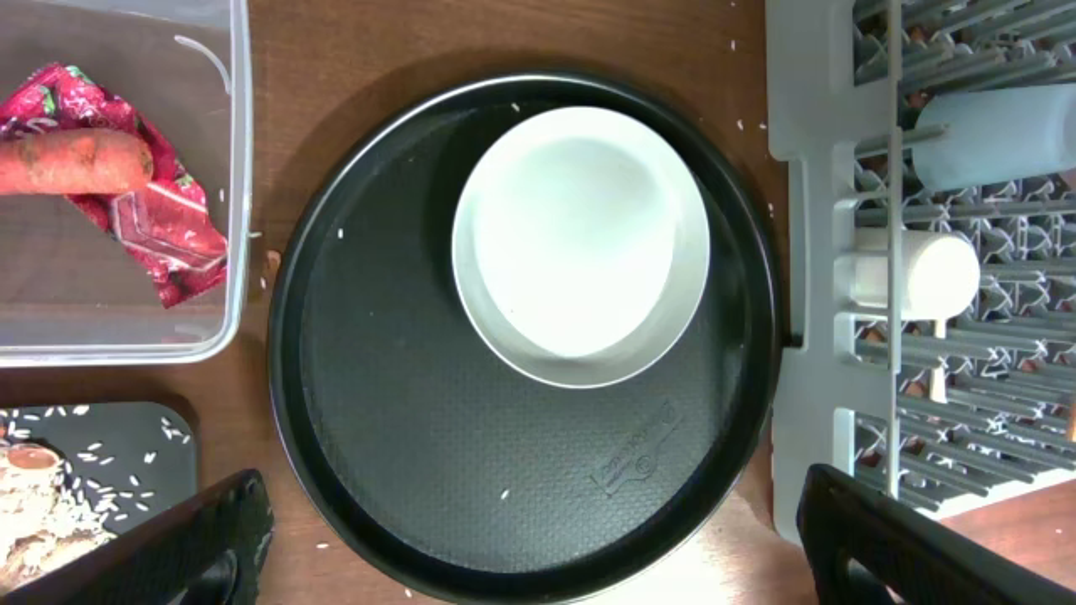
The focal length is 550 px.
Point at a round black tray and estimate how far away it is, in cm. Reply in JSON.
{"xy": [506, 486], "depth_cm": 37.8}
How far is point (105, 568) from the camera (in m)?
0.062
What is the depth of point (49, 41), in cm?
27.9
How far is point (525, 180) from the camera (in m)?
0.363
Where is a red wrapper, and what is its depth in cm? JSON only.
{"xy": [155, 219], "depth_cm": 29.3}
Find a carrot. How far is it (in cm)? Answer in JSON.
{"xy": [91, 160], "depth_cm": 26.5}
